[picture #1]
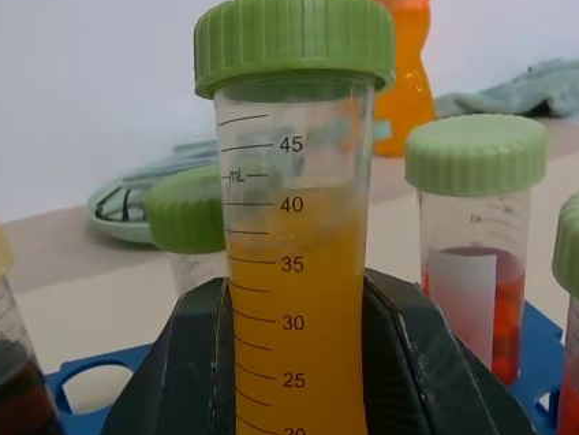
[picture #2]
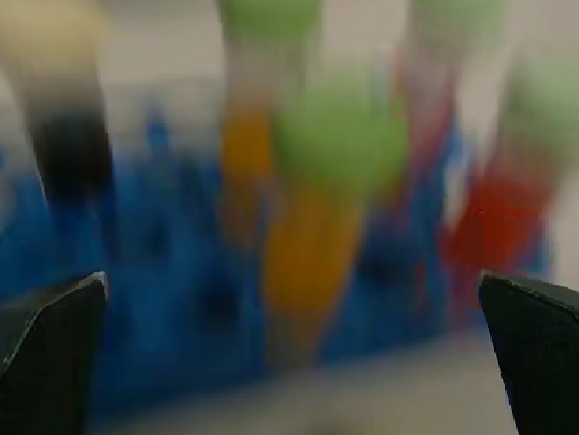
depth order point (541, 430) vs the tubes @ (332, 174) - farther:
the tubes @ (332, 174)
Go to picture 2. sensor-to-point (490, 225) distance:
19 cm
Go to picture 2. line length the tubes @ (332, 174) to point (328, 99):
2 cm
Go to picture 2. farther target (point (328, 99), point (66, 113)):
point (66, 113)
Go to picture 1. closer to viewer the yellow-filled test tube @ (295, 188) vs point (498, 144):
the yellow-filled test tube @ (295, 188)
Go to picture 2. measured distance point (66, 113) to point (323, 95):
9 cm
